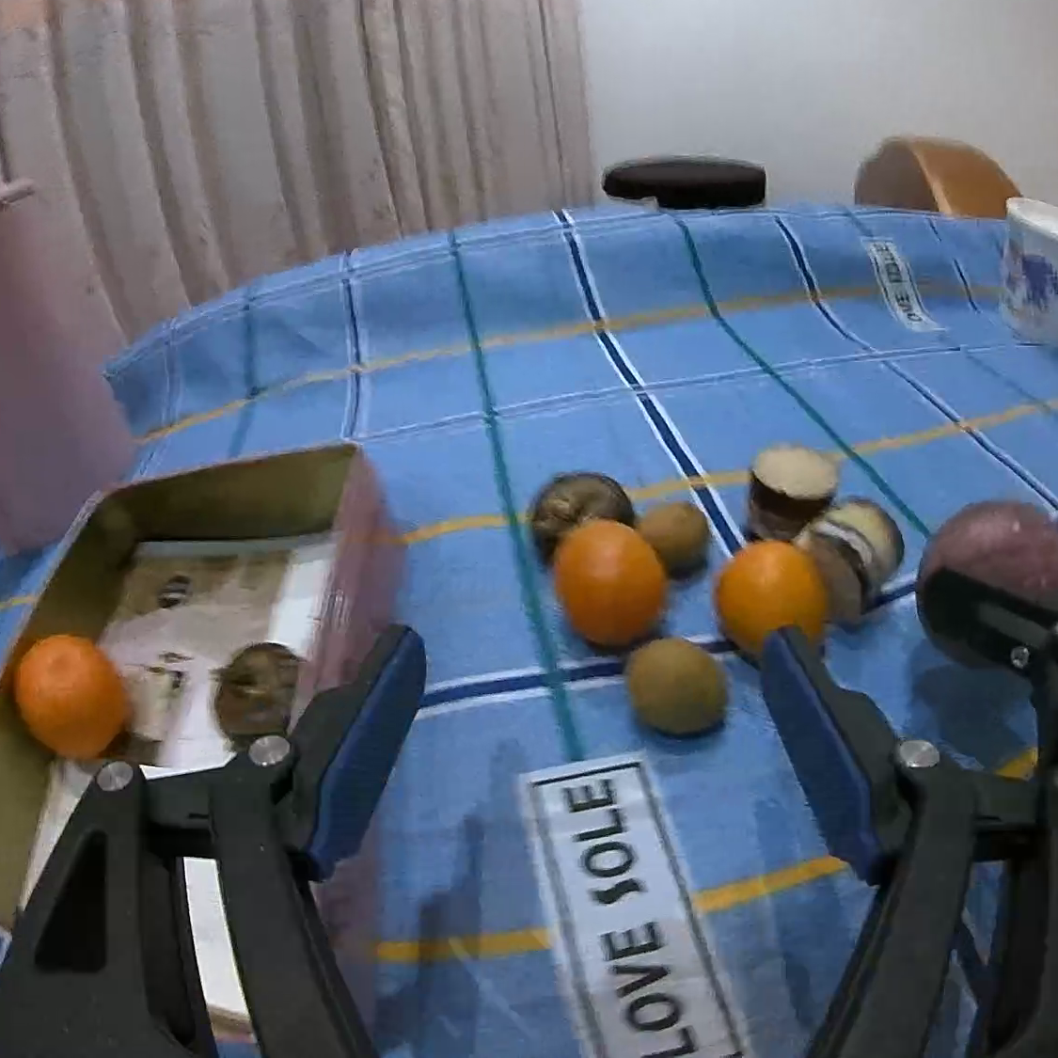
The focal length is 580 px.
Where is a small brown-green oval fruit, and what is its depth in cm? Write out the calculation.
Position in the image: (675, 682)
Edges: (630, 696), (724, 676)
Apparent size = √((724 - 630)² + (696 - 676)²) = 96 px
True size ≈ 2.6 cm
Distance from the camera = focal length · true size / apparent size = 580 · 2.6 / 96 = 15.7 cm
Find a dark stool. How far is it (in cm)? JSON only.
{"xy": [675, 181], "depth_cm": 180.8}
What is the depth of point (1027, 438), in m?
0.24
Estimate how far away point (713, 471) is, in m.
0.24
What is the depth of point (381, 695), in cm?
9.0
